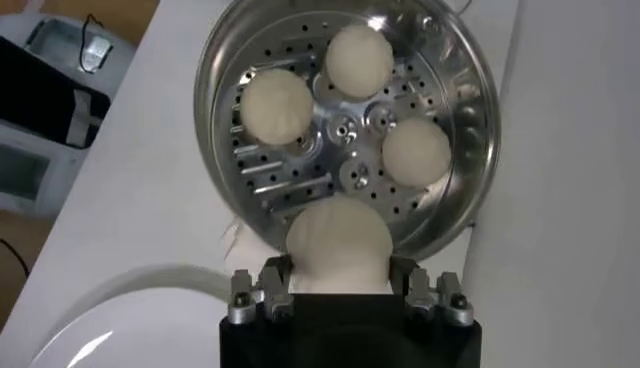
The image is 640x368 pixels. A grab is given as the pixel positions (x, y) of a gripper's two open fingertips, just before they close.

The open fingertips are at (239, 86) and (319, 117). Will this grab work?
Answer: Yes

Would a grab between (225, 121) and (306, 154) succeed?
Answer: No

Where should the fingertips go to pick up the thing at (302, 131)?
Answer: [[232, 99], [319, 119]]

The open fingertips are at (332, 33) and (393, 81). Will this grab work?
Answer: Yes

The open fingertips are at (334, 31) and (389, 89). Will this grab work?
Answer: Yes

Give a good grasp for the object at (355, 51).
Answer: [[323, 41], [390, 89]]

